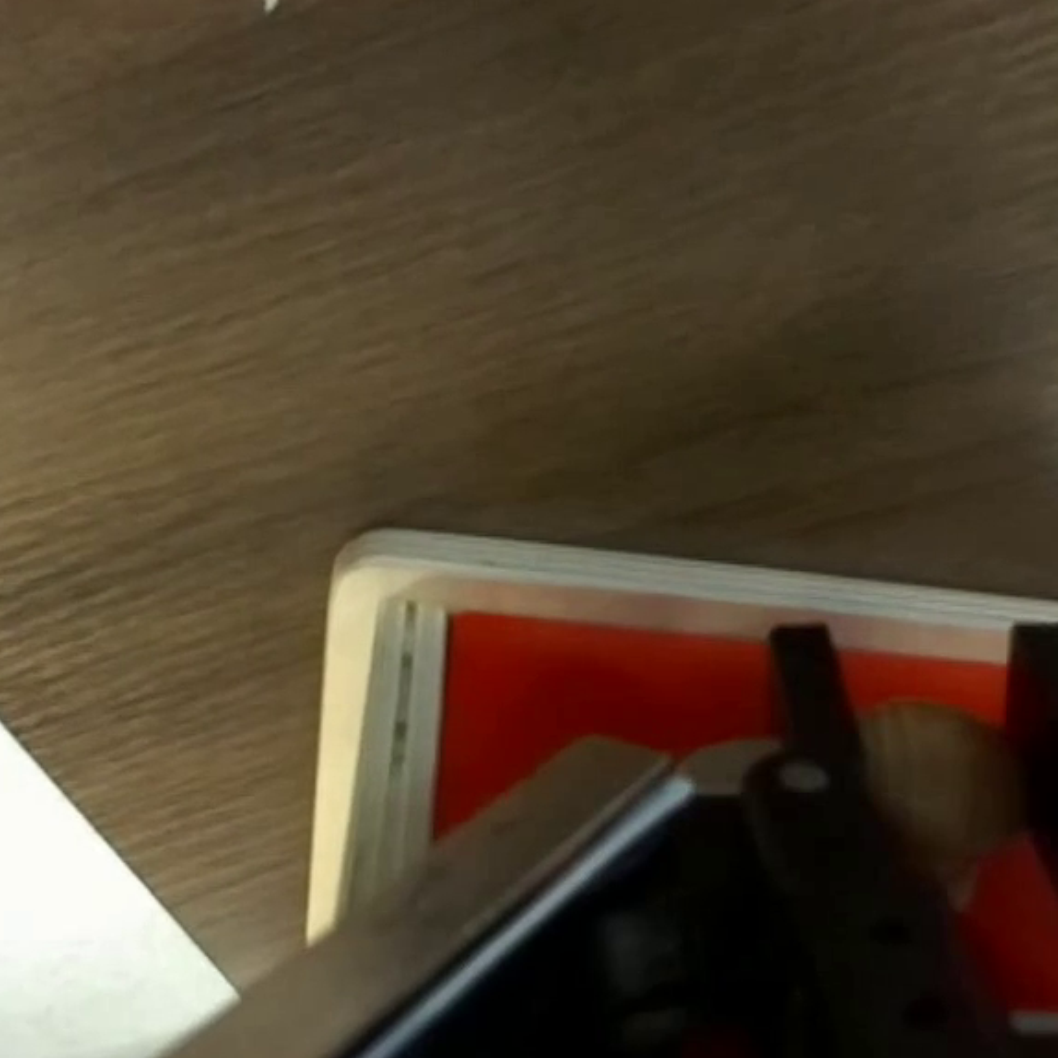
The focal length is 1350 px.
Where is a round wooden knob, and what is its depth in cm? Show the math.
Location: (937, 784)
Edges: (904, 705), (989, 852)
Span in pixels = sqrt((989 - 904)^2 + (852 - 705)^2) = 170 px
Actual span ≈ 2.0 cm
Distance = focal length * actual span / span in pixels = 1350 * 2.0 / 170 = 15.9 cm
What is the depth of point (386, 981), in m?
0.097
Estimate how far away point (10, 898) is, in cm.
125.8
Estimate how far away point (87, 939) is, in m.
1.293
